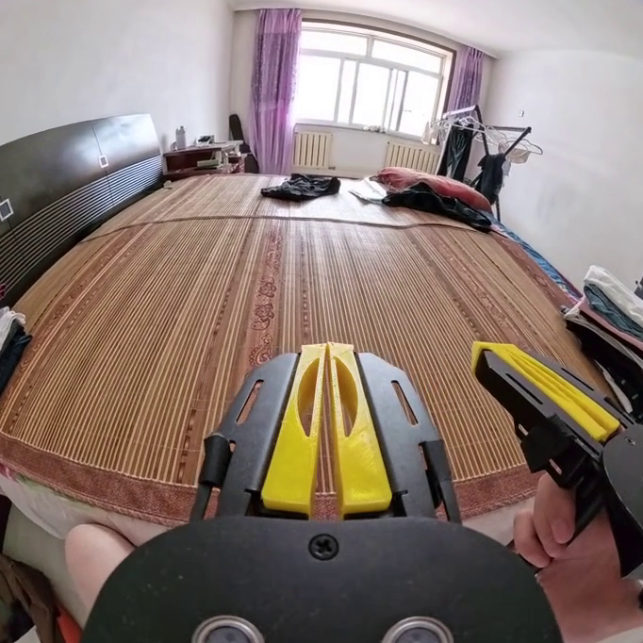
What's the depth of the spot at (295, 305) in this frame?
approximately 100.7 cm
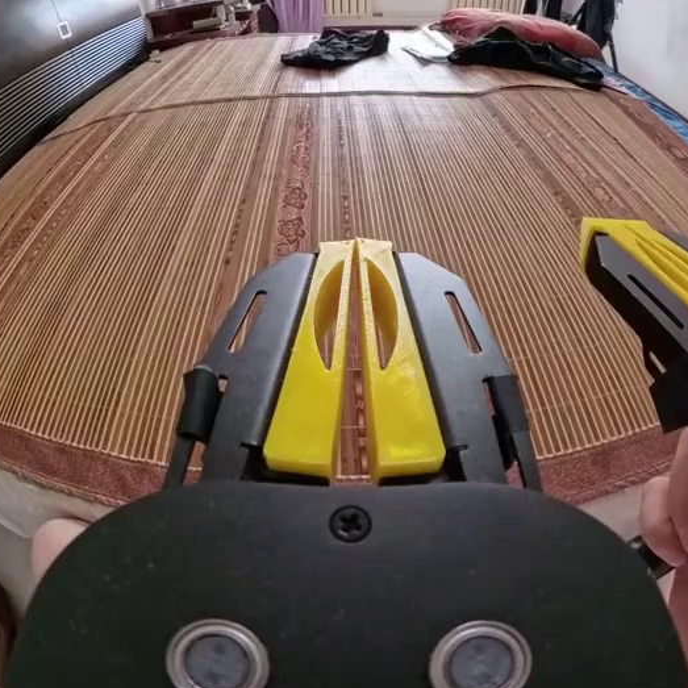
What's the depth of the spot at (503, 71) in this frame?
approximately 152.8 cm
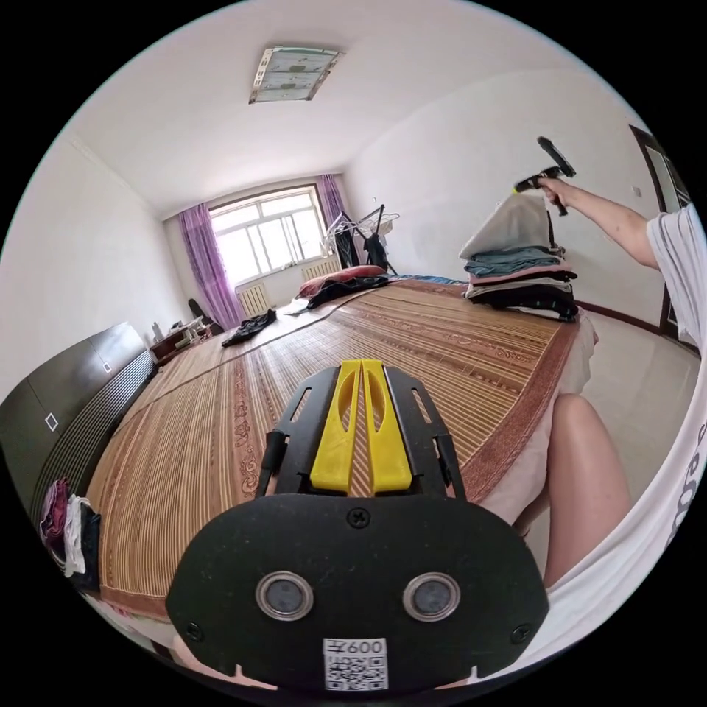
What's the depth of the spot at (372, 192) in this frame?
approximately 543.2 cm
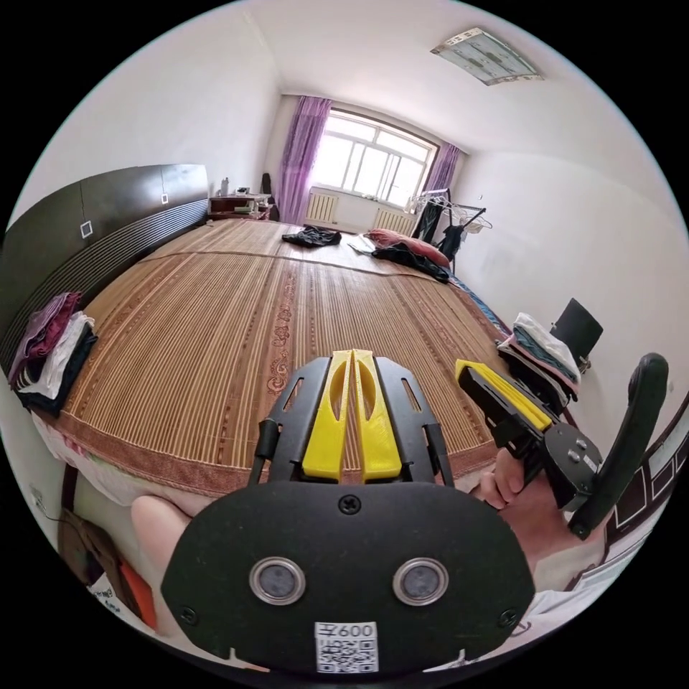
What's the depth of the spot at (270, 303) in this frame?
approximately 109.6 cm
